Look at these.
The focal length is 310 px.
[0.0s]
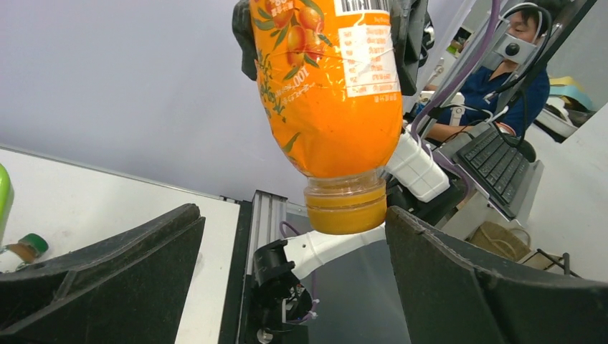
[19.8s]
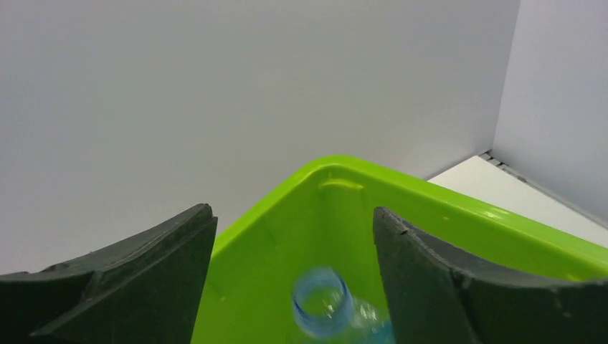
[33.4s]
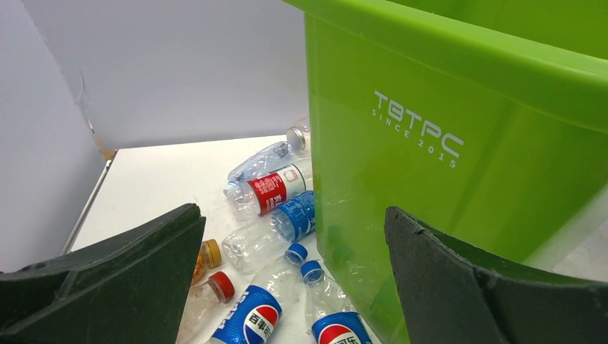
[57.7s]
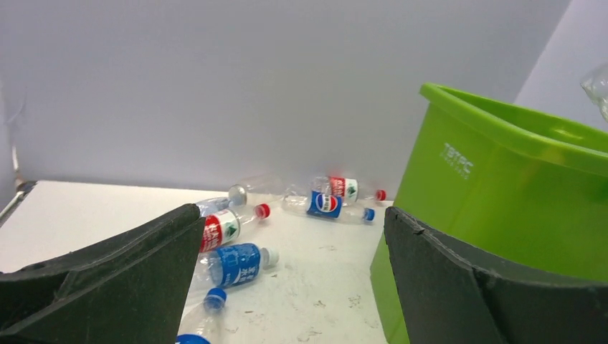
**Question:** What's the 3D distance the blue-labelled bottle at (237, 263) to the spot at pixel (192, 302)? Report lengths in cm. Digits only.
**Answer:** 8.9

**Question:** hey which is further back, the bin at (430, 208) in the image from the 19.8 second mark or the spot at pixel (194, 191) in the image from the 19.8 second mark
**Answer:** spot at pixel (194, 191) in the image from the 19.8 second mark

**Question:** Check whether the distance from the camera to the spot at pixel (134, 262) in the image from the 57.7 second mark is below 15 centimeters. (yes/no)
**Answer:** yes

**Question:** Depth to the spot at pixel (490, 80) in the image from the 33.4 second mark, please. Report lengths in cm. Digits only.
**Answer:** 13.1

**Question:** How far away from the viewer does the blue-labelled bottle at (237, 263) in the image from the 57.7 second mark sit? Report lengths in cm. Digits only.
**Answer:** 49.9

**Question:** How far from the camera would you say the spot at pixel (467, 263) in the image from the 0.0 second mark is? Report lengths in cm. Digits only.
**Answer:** 7.9

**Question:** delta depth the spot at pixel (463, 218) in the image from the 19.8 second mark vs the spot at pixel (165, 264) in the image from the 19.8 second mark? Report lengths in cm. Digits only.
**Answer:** 15.7

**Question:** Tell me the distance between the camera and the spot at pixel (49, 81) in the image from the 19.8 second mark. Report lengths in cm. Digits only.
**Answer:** 38.2

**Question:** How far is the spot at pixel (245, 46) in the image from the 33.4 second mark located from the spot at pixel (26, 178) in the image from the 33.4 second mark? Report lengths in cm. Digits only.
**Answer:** 43.1

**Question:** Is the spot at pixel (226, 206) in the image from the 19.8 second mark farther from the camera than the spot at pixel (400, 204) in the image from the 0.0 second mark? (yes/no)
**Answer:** yes

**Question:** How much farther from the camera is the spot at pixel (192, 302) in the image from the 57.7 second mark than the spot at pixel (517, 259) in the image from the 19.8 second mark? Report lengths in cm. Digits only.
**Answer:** 24.3

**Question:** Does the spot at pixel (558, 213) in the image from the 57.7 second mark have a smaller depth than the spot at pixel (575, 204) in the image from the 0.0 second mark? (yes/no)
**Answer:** yes

